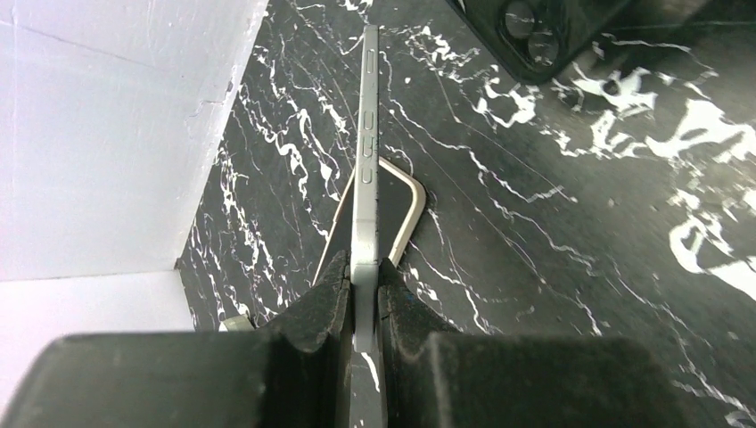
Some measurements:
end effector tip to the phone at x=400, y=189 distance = 14 cm
